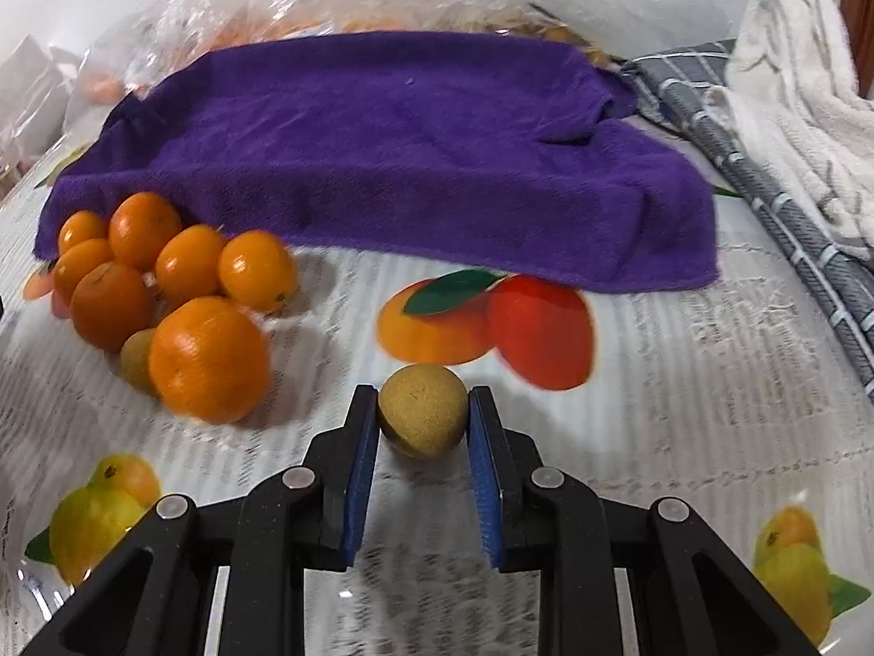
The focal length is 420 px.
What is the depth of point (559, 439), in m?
0.13
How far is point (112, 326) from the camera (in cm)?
13.4
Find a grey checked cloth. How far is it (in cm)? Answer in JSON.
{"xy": [775, 211], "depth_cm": 17.2}
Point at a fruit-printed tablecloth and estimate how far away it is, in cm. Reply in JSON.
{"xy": [652, 408], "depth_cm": 12.9}
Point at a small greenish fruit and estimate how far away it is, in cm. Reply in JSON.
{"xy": [139, 357], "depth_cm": 12.7}
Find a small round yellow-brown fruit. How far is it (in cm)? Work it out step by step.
Position in the image: (423, 412)
Edge pixels: (423, 365), (423, 460)
Apparent span = 460 − 365 = 95 px
True span ≈ 2.6 cm
Distance from the camera = focal length × true span / apparent span = 420 × 2.6 / 95 = 11.5 cm
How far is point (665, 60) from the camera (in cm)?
25.7
